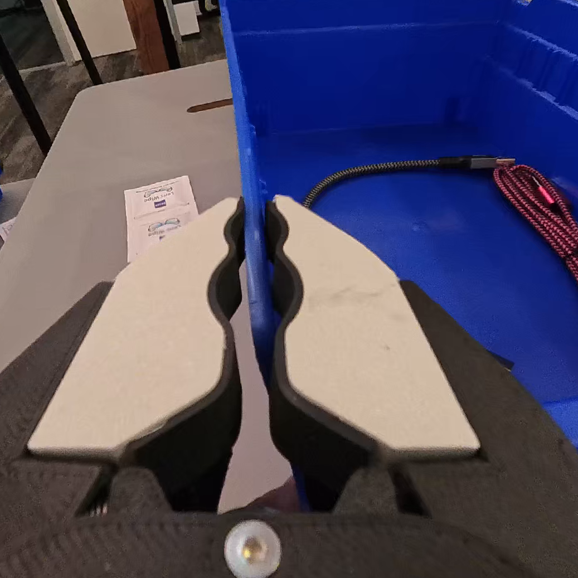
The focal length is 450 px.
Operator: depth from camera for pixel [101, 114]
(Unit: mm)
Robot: Approximately 510 mm
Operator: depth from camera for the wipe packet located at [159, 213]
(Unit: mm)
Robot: Approximately 340 mm
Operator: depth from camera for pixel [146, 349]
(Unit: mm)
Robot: Approximately 78 mm
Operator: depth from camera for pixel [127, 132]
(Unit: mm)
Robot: Approximately 460 mm
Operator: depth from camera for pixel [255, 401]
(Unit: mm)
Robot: Approximately 219 mm
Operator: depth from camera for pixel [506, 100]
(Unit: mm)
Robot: Approximately 315 mm
